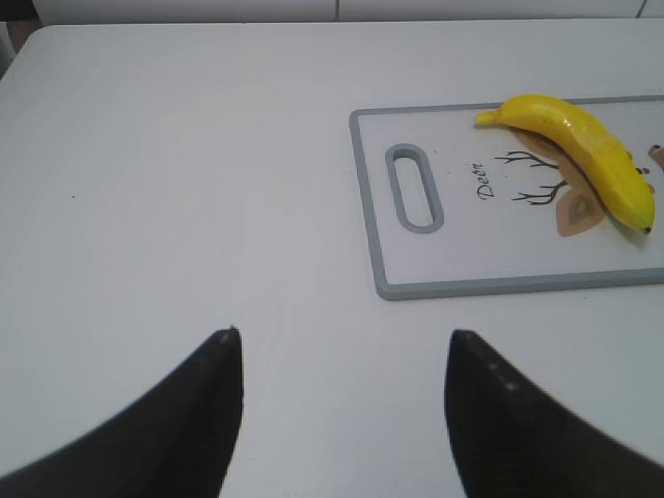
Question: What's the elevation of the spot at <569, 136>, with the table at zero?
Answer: Roughly 2.8 centimetres.

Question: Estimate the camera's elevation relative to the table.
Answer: Roughly 33.1 centimetres.

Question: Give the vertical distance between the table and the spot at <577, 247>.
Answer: Roughly 0.0 centimetres.

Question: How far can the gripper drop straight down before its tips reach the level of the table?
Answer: Roughly 21.8 centimetres.

